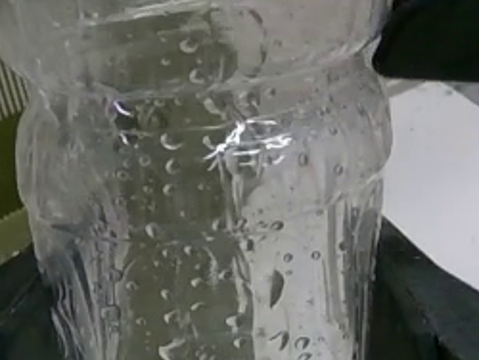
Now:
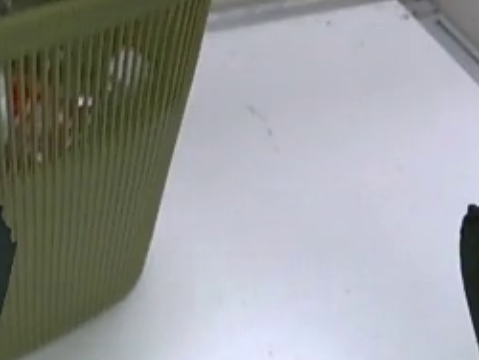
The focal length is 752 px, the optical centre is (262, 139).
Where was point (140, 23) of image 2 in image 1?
hidden
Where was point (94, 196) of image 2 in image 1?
hidden
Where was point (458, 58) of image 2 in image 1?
out of view
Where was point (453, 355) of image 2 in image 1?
out of view
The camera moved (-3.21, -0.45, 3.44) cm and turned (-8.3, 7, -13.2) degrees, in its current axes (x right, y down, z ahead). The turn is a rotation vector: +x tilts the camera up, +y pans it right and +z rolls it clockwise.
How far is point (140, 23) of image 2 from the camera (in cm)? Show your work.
Same point in image 1: hidden, so can't triangulate
Estimated depth ≈ 33.5 cm
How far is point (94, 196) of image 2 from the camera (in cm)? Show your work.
Same point in image 1: hidden, so can't triangulate
Estimated depth ≈ 41.4 cm
